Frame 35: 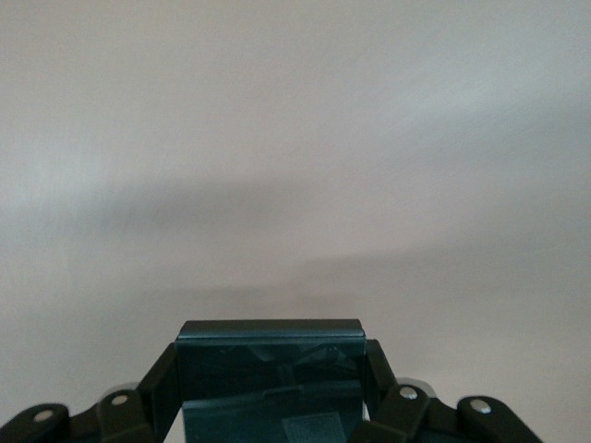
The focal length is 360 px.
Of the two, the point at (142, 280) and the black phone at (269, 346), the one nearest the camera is the black phone at (269, 346).
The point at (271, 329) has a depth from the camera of 5 inches.
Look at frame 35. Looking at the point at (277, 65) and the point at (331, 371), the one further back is the point at (277, 65).
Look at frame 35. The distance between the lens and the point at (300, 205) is 9 inches.
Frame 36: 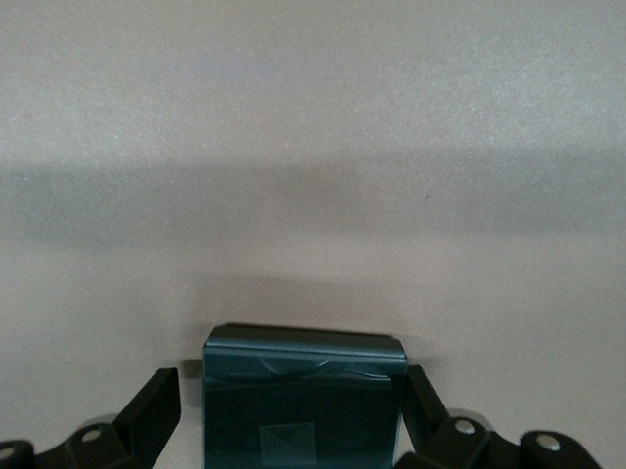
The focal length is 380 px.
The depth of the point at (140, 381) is 6 inches.
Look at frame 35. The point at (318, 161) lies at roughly 8 inches from the camera.
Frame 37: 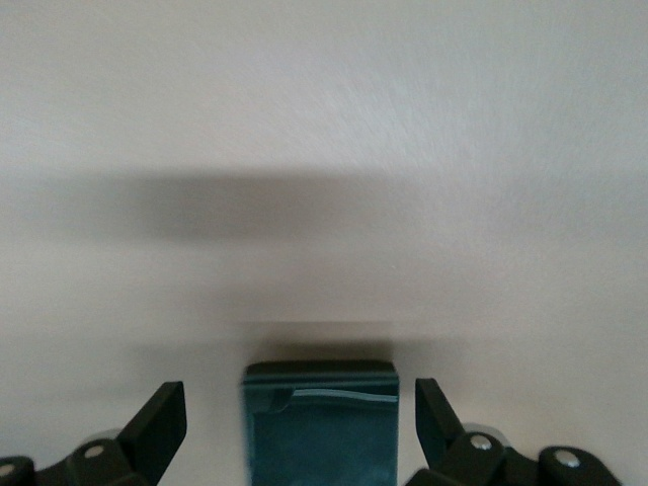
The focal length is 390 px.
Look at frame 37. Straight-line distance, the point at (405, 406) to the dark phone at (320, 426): 2 inches.
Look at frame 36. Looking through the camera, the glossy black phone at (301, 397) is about 5 inches away.
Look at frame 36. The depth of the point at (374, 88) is 5 inches.
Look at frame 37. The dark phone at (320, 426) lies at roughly 7 inches from the camera.
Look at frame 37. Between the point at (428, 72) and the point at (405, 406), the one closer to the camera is the point at (428, 72).
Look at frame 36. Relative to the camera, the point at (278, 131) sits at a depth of 5 inches.
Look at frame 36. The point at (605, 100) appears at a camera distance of 5 inches.
